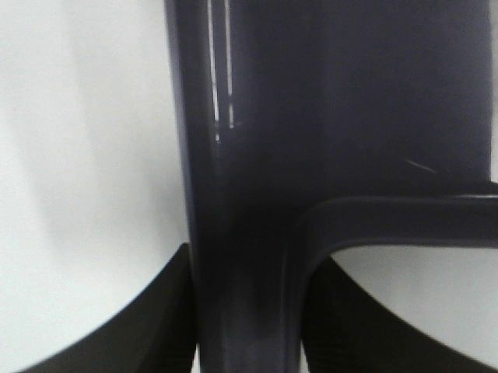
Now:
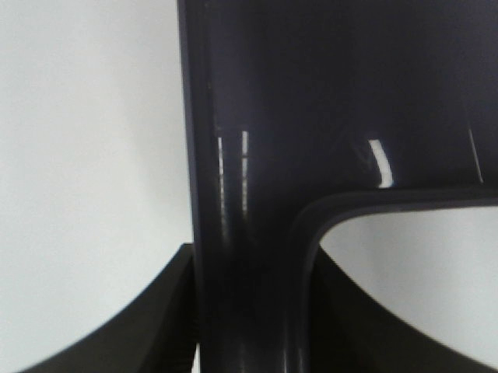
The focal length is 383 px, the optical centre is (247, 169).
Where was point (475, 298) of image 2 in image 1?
out of view
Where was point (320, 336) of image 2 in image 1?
on the gripper
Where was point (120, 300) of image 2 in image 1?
[17, 347]
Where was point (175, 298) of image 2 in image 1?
on the gripper
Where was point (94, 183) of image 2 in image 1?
out of view
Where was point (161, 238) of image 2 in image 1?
[74, 274]
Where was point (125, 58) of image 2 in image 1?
out of view
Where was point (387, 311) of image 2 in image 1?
on the gripper
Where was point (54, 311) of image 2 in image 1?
out of view
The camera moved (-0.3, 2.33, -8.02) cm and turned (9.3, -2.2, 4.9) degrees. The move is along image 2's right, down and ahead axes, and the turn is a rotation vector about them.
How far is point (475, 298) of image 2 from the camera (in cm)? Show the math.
Same point in image 1: out of view, so can't triangulate
Depth ≈ 18.8 cm
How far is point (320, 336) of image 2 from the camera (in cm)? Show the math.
Same point in image 1: it moves with the camera, so can't triangulate
Depth ≈ 9.4 cm
